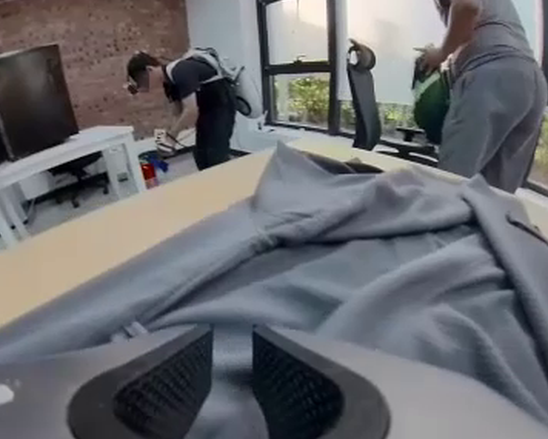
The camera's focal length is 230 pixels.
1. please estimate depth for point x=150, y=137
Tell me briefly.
Its depth is about 8.9 ft.
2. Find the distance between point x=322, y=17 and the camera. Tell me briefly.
5.7 ft.
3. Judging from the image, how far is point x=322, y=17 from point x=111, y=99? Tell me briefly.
It's about 8.1 ft.
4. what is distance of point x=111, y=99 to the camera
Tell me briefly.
Maybe 7.1 ft.
